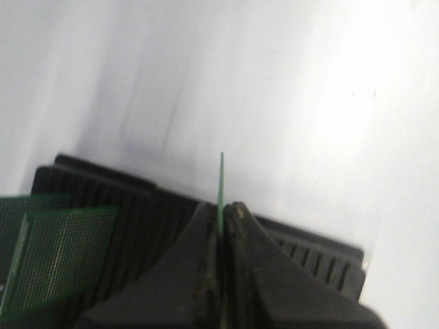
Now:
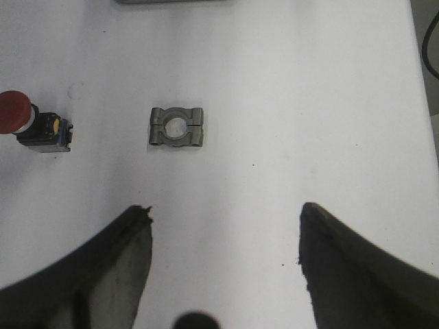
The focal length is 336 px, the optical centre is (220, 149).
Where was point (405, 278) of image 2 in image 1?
on the gripper
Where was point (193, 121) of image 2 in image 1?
out of view
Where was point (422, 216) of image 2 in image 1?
out of view
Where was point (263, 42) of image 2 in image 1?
out of view
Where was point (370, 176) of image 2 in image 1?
out of view
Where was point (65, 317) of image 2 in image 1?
on the gripper
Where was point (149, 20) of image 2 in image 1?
out of view
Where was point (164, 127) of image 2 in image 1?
out of view
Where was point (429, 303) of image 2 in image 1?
on the gripper
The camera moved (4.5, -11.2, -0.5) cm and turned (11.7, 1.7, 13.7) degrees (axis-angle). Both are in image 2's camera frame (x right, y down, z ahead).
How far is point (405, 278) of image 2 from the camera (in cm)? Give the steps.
Same point in image 1: it moves with the camera, so can't triangulate
Depth ≈ 7.1 cm
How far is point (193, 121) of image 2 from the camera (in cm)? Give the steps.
Same point in image 1: out of view, so can't triangulate
Depth ≈ 32.9 cm
